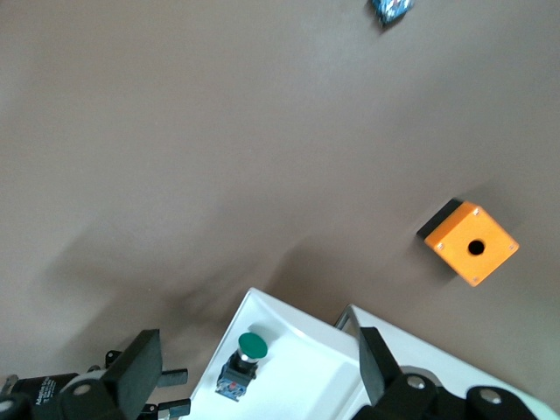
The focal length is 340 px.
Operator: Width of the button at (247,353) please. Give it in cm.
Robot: 4
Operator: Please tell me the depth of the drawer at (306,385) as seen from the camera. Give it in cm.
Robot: 43
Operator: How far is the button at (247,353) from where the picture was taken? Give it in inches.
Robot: 15
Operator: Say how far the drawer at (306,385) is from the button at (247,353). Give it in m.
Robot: 0.10
